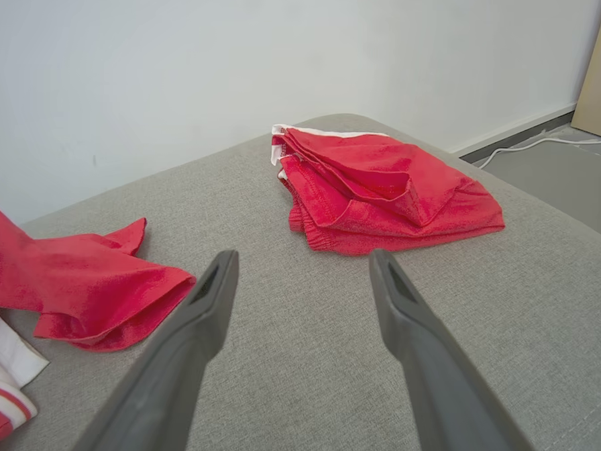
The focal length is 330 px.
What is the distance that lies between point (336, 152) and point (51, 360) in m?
0.26

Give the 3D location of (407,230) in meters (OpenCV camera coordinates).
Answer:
(0.079, 0.004, 0.240)

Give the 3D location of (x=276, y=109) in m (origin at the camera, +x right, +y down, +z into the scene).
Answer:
(-0.046, -0.222, 0.628)

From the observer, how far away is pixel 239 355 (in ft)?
0.70

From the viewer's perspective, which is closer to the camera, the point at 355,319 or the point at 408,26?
the point at 355,319

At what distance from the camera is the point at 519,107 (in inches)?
34.77

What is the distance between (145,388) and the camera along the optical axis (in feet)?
0.20

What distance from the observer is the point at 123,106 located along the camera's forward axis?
533 mm

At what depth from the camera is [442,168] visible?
0.904 feet

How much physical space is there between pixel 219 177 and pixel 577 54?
1.07 m

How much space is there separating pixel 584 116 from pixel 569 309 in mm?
1085

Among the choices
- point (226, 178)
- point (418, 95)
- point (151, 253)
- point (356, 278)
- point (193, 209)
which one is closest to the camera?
point (356, 278)

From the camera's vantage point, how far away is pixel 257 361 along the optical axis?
208 mm

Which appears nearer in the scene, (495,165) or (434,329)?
(434,329)

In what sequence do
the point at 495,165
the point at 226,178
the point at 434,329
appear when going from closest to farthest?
the point at 434,329 < the point at 226,178 < the point at 495,165

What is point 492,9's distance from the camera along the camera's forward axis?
27.23 inches

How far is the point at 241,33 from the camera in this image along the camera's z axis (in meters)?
0.54

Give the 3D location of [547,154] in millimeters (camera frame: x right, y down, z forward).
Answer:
(726, -210, 922)

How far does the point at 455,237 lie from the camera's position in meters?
0.26

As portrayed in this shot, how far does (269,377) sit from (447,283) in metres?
0.14

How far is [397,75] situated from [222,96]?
0.37 metres

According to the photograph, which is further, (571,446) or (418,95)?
(418,95)

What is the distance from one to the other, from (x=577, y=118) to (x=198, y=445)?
1.29m
